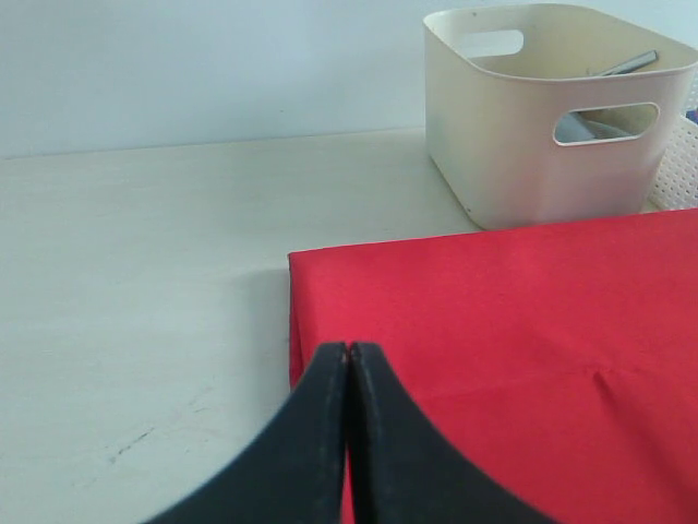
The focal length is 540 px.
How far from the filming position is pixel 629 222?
44.5cm

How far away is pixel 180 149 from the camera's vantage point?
0.656 m

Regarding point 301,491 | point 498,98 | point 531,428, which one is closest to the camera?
point 301,491

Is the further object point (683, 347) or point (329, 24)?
point (329, 24)

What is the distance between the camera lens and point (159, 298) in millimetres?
422

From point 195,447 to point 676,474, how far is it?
25.8cm

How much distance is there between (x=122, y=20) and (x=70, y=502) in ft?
1.575

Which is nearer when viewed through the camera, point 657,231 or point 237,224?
point 657,231

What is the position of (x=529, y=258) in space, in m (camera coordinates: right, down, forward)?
(0.141, 0.016, 0.415)

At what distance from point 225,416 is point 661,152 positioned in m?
0.382

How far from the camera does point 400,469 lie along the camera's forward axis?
0.070 metres

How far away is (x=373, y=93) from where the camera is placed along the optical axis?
0.652m

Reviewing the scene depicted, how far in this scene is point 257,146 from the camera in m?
0.651

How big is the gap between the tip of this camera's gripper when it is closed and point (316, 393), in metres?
0.030

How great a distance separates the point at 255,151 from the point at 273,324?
30.5 centimetres

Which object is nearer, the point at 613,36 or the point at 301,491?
the point at 301,491

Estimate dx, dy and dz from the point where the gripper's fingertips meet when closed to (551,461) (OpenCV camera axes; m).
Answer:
(0.107, 0.087, 0.169)

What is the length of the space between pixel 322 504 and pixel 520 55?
0.625 m

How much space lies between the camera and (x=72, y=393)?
347 mm

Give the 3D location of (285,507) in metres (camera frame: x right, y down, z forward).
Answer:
(-0.007, 0.030, 0.060)

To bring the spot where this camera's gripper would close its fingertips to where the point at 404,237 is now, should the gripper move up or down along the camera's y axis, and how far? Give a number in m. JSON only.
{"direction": "up", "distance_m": 0.032}

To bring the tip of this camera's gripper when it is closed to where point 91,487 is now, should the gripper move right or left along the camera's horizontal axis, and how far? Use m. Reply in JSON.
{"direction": "left", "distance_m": 0.140}

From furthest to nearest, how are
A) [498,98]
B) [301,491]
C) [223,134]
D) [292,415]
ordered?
[223,134]
[498,98]
[292,415]
[301,491]

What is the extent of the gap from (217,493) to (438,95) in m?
0.495

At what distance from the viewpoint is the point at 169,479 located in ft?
0.966

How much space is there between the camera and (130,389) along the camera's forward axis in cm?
34.8

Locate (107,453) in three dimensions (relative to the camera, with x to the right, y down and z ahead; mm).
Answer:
(-137, 123, 310)
